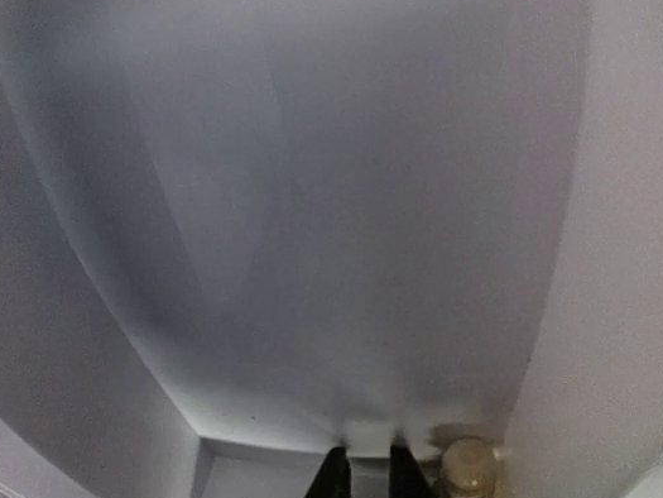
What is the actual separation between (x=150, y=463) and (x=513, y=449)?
84mm

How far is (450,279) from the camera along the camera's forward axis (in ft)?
0.190

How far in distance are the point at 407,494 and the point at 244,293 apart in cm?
4.8

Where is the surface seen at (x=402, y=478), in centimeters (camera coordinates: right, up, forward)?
(1.4, -4.6, 7.7)

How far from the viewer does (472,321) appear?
6.2 cm

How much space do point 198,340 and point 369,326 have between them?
0.112 ft

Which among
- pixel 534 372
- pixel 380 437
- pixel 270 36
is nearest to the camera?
pixel 270 36

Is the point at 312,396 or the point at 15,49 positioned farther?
the point at 312,396

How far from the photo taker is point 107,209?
6.3 cm

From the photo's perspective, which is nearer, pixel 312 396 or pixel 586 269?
pixel 586 269

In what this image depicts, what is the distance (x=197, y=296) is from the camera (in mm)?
70

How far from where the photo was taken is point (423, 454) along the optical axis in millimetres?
89

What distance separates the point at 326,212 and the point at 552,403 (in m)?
0.053

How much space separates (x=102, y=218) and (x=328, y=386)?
51 millimetres

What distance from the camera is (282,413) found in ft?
0.291

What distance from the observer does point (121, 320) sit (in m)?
0.080

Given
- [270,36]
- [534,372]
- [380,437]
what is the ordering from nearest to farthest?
[270,36] → [534,372] → [380,437]

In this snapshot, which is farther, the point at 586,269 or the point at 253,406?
the point at 253,406

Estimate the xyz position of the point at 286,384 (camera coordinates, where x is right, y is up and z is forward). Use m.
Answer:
(-0.009, -0.027, 0.081)

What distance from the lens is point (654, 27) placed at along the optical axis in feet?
0.104

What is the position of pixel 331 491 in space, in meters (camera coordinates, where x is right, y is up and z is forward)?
(-0.001, -0.046, 0.073)

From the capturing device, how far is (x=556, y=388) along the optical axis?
64mm

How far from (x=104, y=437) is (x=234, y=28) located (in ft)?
0.263
